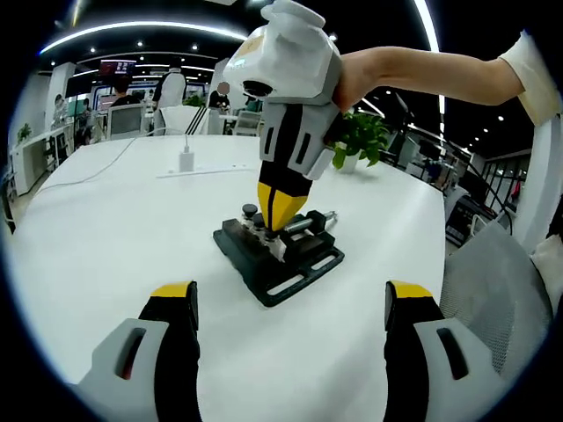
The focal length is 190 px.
What's the range from the camera to the spot at (288, 329)? Round it.

15 centimetres

From the dark round cap located at (249, 211), how far is the vise located at (281, 264)? Round it.

7 centimetres

Which sits further from the lens, the spot at (427, 134) or the vise located at (281, 264)?

the spot at (427, 134)

How far away from the viewer does the spot at (390, 184) sit? Round it.

89 centimetres

Do you think the dark round cap located at (249, 211) or the spot at (296, 304) is closer to the camera?

the spot at (296, 304)

